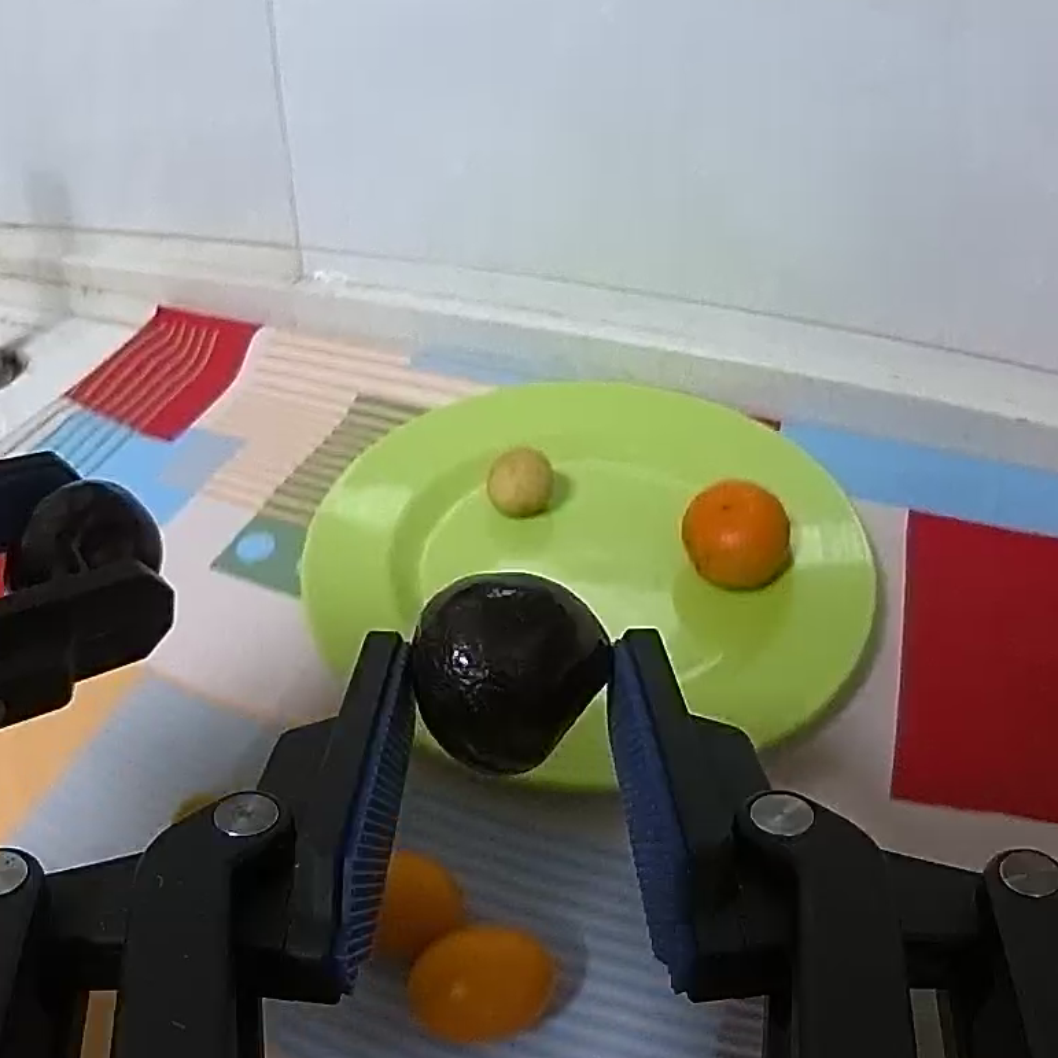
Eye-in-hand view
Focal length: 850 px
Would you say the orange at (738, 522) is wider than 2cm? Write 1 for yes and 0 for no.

1

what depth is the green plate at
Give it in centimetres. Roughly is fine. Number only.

34

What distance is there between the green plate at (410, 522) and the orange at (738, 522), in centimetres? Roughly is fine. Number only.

13

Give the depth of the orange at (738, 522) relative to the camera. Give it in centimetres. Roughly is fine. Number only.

30

